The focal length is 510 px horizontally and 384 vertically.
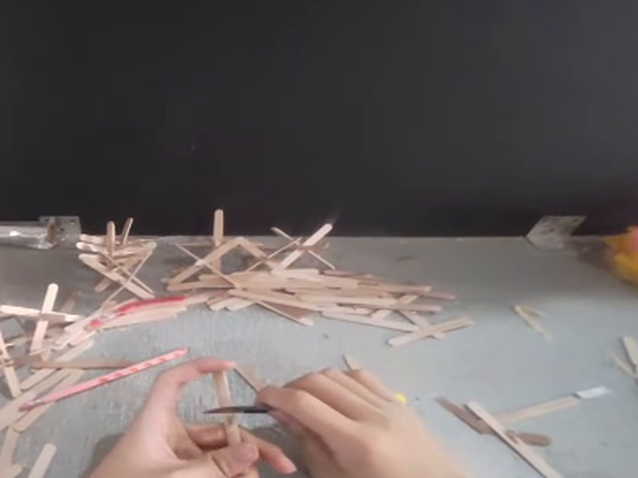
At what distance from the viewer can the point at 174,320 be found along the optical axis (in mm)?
482

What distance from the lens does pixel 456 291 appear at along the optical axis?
1.999 ft

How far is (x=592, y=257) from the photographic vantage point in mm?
712

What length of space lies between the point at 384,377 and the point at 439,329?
0.101 metres

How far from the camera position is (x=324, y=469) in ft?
1.019

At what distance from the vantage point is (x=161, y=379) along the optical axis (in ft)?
1.020

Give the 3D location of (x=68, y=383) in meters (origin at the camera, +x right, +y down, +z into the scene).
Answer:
(-0.202, 0.154, 0.376)

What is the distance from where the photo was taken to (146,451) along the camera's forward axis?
26.9cm

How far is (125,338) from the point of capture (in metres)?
0.446

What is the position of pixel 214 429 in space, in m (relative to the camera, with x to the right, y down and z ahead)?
(-0.061, 0.162, 0.309)

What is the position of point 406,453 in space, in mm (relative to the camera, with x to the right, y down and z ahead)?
(54, 166, 306)

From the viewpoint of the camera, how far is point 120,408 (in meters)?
0.371

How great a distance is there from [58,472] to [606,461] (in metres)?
0.406

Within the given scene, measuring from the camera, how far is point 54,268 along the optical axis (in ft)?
1.778
